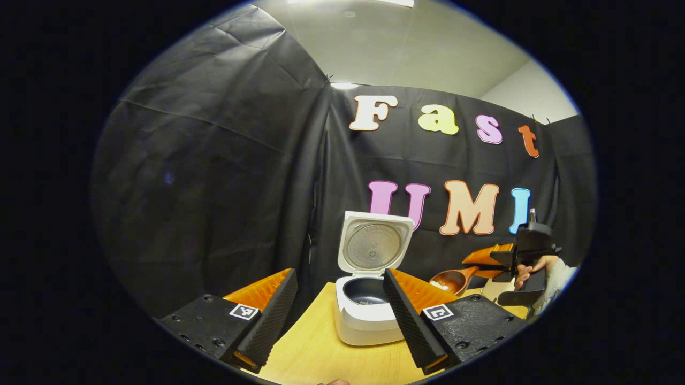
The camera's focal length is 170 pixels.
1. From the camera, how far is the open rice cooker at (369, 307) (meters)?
0.314 m
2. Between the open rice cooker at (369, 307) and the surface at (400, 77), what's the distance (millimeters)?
1577 mm
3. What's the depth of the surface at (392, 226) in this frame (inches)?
20.2 in
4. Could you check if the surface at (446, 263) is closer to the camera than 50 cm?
No
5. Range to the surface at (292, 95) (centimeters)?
60.2 cm
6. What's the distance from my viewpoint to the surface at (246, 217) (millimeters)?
472 mm
